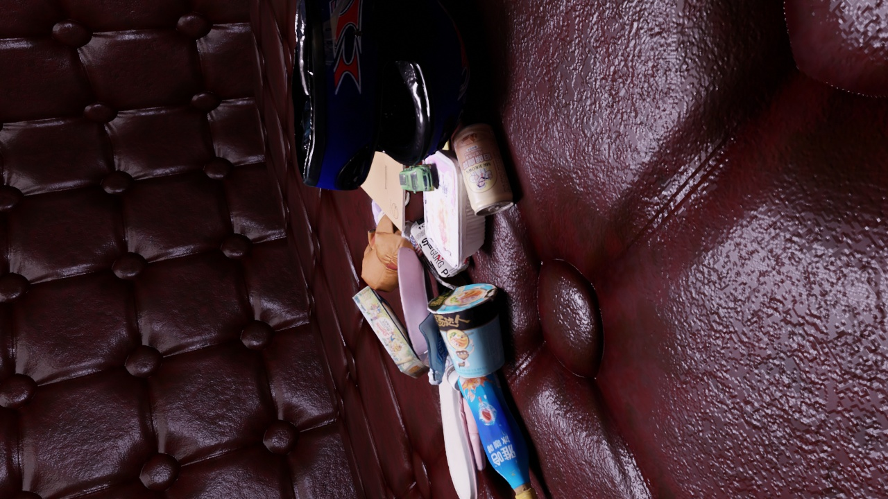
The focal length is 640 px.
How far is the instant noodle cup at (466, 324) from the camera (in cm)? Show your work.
Edge pixels: (466, 285), (466, 378)
Physical span ≈ 14.3 cm
Span in pixels = 378 - 285 = 93 px
Depth = focal length * physical span / span in pixels = 640 * 14.3 / 93 = 98.4 cm
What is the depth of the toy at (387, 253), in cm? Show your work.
Edge pixels: (391, 221), (366, 284)
Physical span ≈ 13.4 cm
Span in pixels = sqrt((391 - 366)^2 + (284 - 221)^2) = 68 px
Depth = focal length * physical span / span in pixels = 640 * 13.4 / 68 = 126.1 cm
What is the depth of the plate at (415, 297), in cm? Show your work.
Edge pixels: (408, 247), (421, 360)
Physical span ≈ 19.9 cm
Span in pixels = sqrt((421 - 408)^2 + (360 - 247)^2) = 114 px
Depth = focal length * physical span / span in pixels = 640 * 19.9 / 114 = 111.7 cm
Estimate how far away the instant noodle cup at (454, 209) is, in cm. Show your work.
Edge pixels: (425, 159), (471, 256)
Physical span ≈ 16.5 cm
Span in pixels = sqrt((471 - 425)^2 + (256 - 159)^2) = 107 px
Depth = focal length * physical span / span in pixels = 640 * 16.5 / 107 = 98.7 cm
